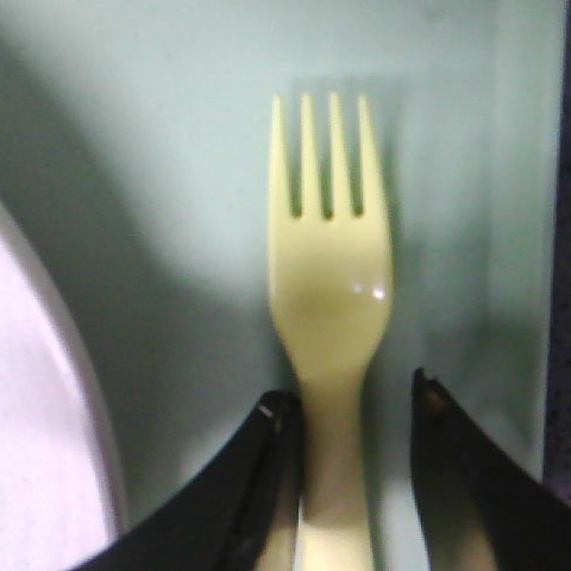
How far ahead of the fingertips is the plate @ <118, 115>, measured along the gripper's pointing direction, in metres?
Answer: 0.021 m along the approach axis.
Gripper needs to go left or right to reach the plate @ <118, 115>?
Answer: That's left.
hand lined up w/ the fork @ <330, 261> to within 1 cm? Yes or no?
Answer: no
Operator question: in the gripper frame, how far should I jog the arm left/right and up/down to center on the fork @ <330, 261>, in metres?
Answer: It's 0.006 m to the left and 0.032 m up in the gripper's frame.
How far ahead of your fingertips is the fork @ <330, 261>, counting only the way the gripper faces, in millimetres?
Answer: Looks like 12 mm.
